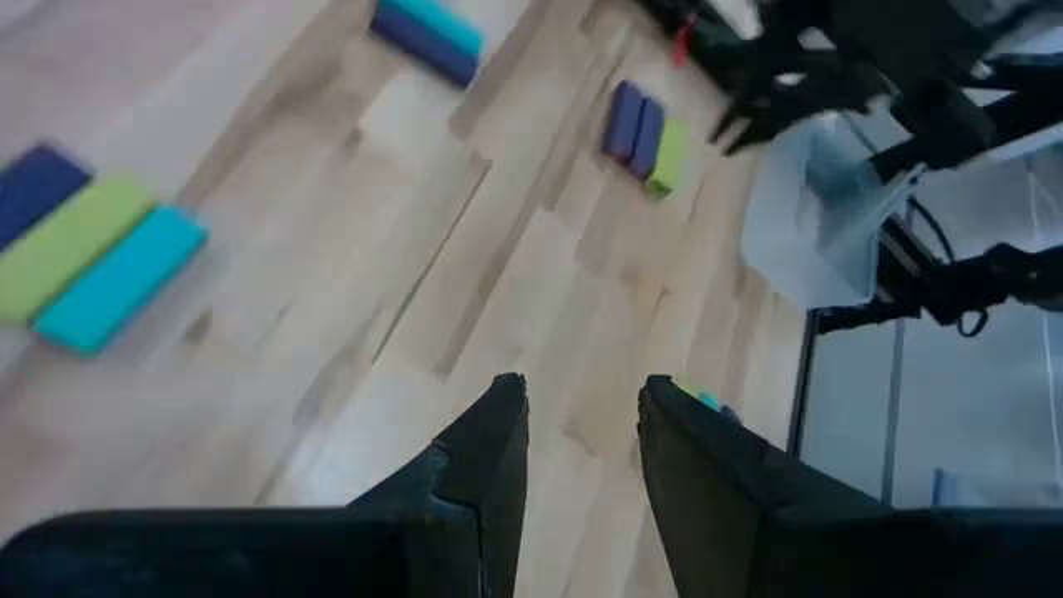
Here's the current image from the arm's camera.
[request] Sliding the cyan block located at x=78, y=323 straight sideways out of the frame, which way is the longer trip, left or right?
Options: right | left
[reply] right
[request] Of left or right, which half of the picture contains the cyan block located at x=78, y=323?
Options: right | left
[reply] left
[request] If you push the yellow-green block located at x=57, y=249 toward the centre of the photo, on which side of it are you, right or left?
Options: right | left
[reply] left
